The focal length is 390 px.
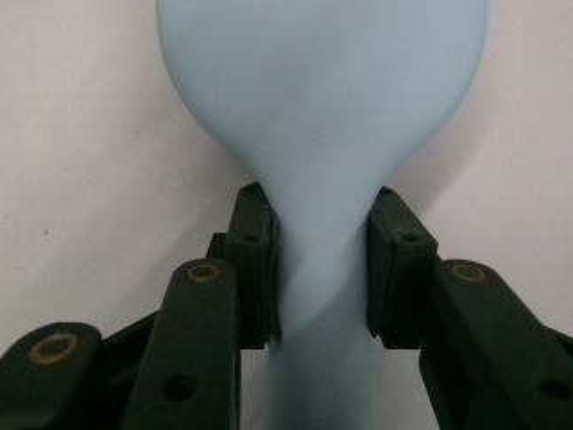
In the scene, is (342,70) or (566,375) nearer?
(566,375)

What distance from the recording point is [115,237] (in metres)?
0.115

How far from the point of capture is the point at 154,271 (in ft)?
0.374

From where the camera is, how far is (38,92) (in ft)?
0.392

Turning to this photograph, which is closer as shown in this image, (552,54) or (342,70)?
(342,70)

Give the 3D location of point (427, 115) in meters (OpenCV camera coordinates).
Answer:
(0.028, -0.020, 0.077)

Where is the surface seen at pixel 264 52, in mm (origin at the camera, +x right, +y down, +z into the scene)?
(-4, -31, 73)

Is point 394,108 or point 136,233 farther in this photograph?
point 136,233

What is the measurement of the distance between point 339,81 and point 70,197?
0.287 ft

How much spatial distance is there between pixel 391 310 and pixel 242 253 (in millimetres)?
34

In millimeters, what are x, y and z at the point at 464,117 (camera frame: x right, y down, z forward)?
(57, -31, 123)

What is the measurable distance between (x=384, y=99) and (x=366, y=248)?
3.3cm

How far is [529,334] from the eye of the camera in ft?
0.192

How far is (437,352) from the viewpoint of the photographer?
0.247 feet

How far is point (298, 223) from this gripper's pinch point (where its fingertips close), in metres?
0.029

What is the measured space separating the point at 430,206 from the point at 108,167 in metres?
0.099

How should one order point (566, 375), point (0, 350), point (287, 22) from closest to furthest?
point (566, 375) → point (287, 22) → point (0, 350)

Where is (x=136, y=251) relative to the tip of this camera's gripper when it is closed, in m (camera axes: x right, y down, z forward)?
(-0.055, 0.009, 0.003)

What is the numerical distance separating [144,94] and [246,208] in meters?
0.059

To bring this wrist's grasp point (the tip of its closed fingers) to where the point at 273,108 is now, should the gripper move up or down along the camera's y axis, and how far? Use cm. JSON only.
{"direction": "up", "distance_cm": 2.3}

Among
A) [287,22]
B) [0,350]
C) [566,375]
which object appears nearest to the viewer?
[566,375]

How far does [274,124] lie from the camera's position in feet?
0.254

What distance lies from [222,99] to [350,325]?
0.181 ft

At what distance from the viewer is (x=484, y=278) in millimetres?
73

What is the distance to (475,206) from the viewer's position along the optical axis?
12.0 centimetres

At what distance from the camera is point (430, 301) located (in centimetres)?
7.8

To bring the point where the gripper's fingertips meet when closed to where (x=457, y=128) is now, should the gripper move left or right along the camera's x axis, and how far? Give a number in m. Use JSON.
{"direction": "right", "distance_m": 0.044}
